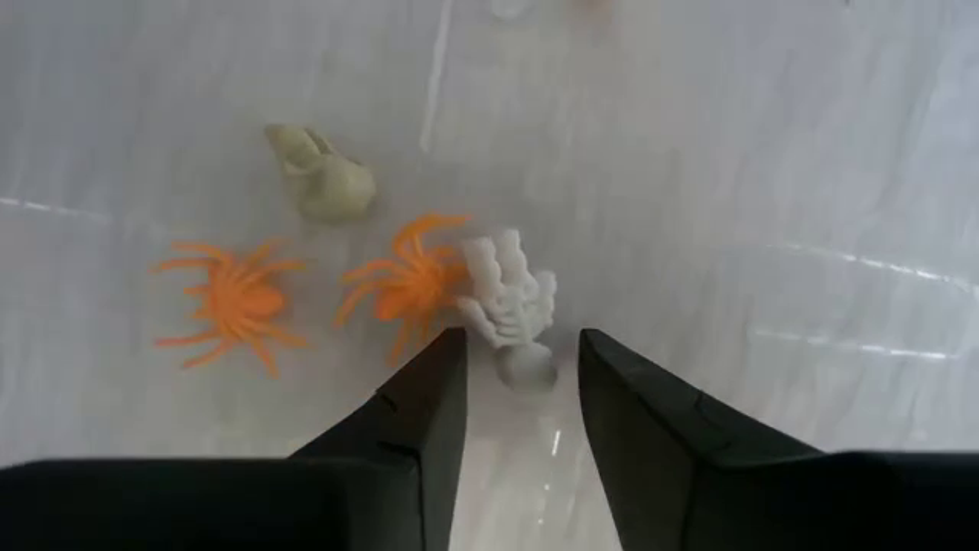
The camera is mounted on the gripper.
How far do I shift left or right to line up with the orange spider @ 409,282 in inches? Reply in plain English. Centering the tool tip on the orange spider @ 409,282 calls for a sideways translation of 1.1 inches to the left.
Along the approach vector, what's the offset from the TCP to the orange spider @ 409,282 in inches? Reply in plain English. To be level with the orange spider @ 409,282, the gripper must still advance 0.3 inches.
